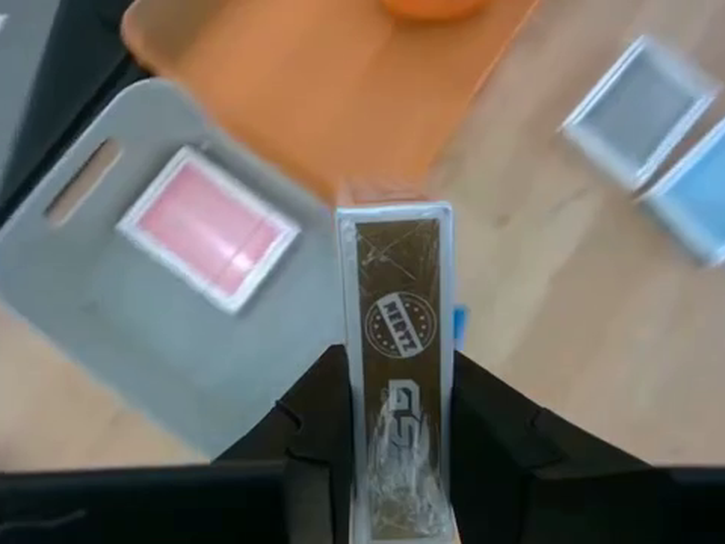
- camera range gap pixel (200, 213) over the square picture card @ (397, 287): 210 mm
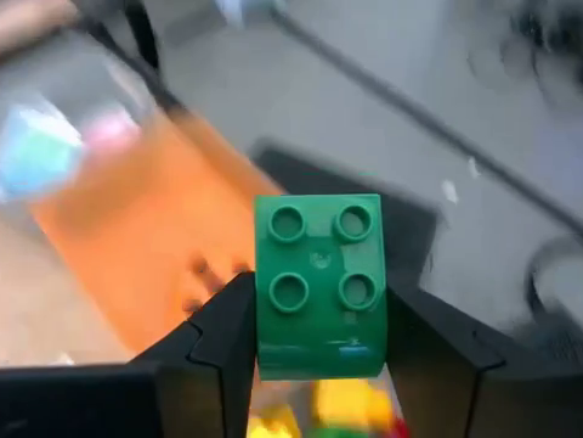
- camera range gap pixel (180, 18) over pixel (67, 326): 1602 mm
